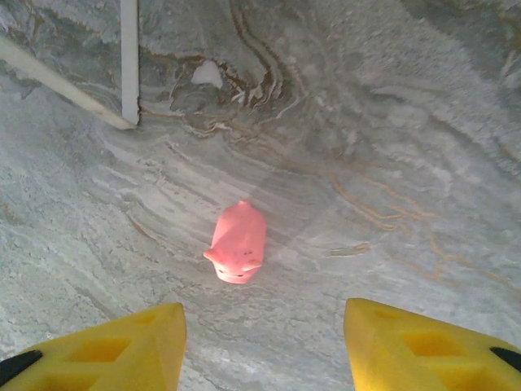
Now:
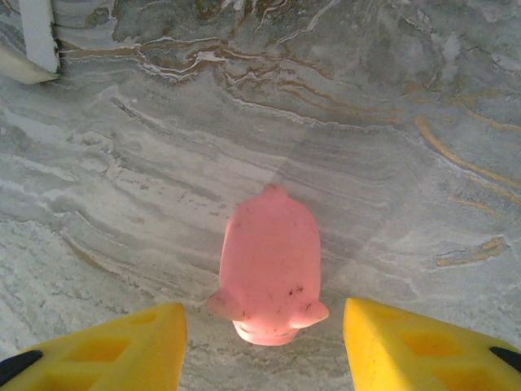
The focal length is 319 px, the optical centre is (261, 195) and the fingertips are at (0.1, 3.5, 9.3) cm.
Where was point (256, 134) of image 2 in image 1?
[241, 171]
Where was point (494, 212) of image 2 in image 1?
[365, 229]
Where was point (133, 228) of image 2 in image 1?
[167, 215]
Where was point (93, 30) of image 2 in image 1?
[159, 103]
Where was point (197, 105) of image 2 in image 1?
[211, 151]
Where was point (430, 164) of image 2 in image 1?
[333, 199]
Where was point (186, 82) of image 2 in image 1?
[207, 138]
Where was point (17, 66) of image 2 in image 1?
[115, 118]
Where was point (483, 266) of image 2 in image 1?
[355, 258]
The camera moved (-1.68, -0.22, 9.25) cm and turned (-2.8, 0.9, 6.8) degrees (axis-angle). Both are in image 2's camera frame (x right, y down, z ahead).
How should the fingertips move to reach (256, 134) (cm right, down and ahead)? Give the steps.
Same point in image 1: (241, 171)
Lens distortion: small
Without the rotation = (241, 171) rotated by (2.8, -0.9, -6.8) degrees = (232, 158)
Shift in x = 232 - 256 = -24 px
Pixels from centre = 232 - 261 = -29 px
Depth = (focal length * move right - pixels from centre * move ahead) / shift = (319 * (-1.68) - (-29) * 9.25) / (-24) = (-535.92 - (-268.25)) / (-24) = -267.67 / (-24) = 11.2 cm
Right of the camera = (x - centre x) * depth / focal length = (256 - 261) * 11.2 / 319 = -0.2 cm
Down from the camera = (y - centre y) * depth / focal length = (134 - 195) * 11.2 / 319 = -2.1 cm
From the fingertips = (right, down, depth) - fingertips = (-0.2, -2.1, 11.2) - (0.1, 3.5, 9.3) = (-0.3, -5.6, 1.9) cm
Is that point where the fingertips would close? no
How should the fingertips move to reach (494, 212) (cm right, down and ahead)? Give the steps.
Same point in image 1: (365, 229)
Lens distortion: small
Without the rotation = (365, 229) rotated by (2.8, -0.9, -6.8) degrees = (362, 201)
Shift in x = 362 - 494 = -132 px
Pixels from centre = 362 - 261 = 101 px
Depth = (focal length * move right - pixels from centre * move ahead) / shift = (319 * (-1.68) - 101 * 9.25) / (-132) = (-535.92 - 934.25) / (-132) = -1470.17 / (-132) = 11.1 cm
Right of the camera = (x - centre x) * depth / focal length = (494 - 261) * 11.1 / 319 = 8.1 cm
Down from the camera = (y - centre y) * depth / focal length = (212 - 195) * 11.1 / 319 = 0.6 cm
From the fingertips = (right, down, depth) - fingertips = (8.1, 0.6, 11.1) - (0.1, 3.5, 9.3) = (8.0, -2.9, 1.8) cm
Is that point where the fingertips would close? no
